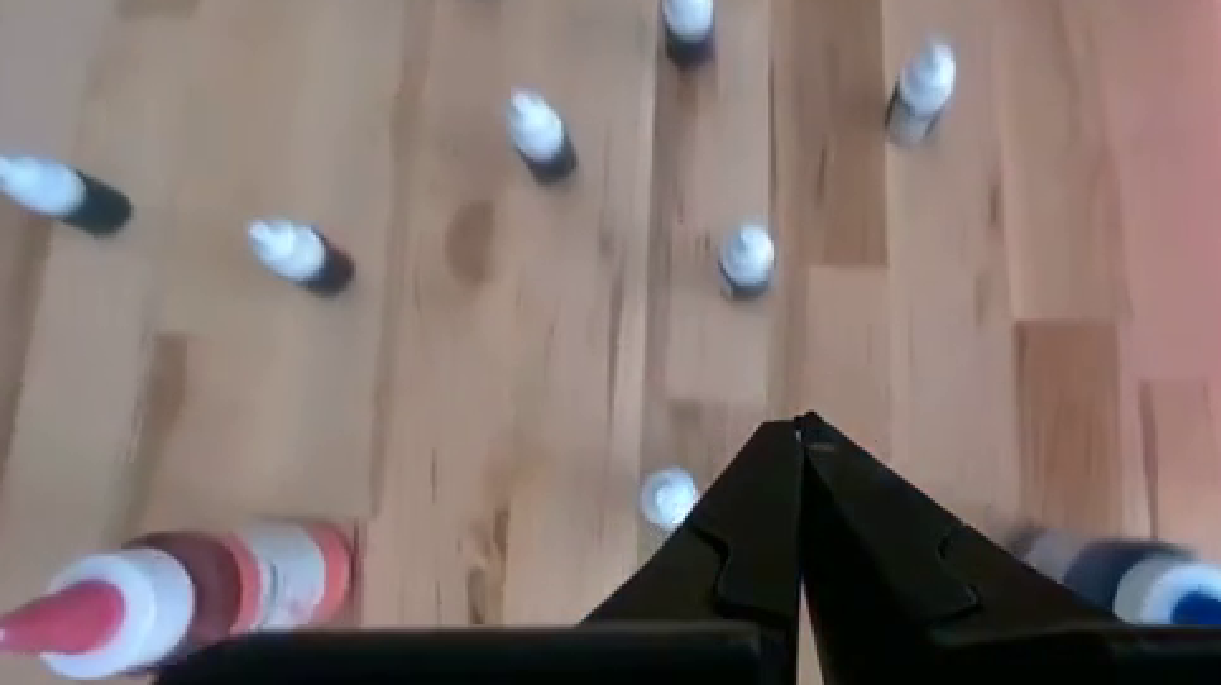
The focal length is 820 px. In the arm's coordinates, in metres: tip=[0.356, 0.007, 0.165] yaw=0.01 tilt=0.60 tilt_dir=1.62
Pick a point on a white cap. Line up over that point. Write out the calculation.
White cap: at (36, 180)
Where the gripper would land: (771, 491)
Offset right in the image ≈ -0.242 m
Offset up in the image ≈ 0.096 m
Image right, in the arm's axes = (cos(yaw), sin(yaw)) = (cos(0.01), sin(0.01)) = (1.000, 0.010)
Image up, in the arm's axes = (-sin(yaw), cos(yaw)) = (-0.010, 1.000)
Move = offset right * image right + offset up * image up = -0.242 * (1.000, 0.010) + 0.096 * (-0.010, 1.000) = (-0.243, 0.094) m
Goal = tip + move = (0.356, 0.007) + (-0.243, 0.094) = (0.113, 0.101) m
Length of the move = sqrt((-0.243)^2 + 0.094^2) = 0.261 m
Lined up before the move (within 0.02 m)? 0.261 >= 0.02, so no
